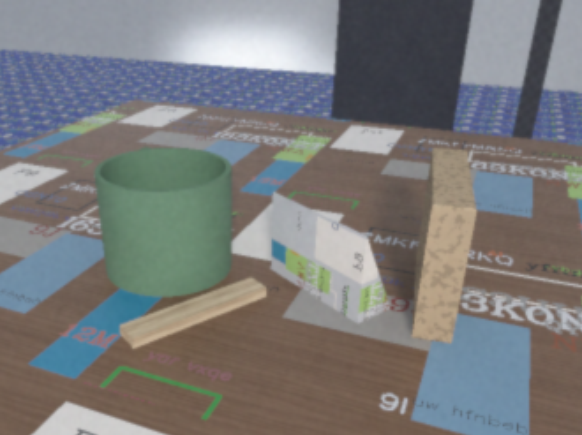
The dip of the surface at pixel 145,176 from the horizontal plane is 90°.
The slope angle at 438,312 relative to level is 90°.
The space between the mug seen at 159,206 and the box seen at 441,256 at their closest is 10cm.
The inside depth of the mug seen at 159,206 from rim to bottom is 5cm.
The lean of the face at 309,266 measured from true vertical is 0°.
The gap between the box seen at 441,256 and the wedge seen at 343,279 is 1cm.
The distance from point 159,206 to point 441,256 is 13cm.
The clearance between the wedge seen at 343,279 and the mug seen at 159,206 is 2cm.
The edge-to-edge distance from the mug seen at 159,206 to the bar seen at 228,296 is 1cm.
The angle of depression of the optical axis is 23°.
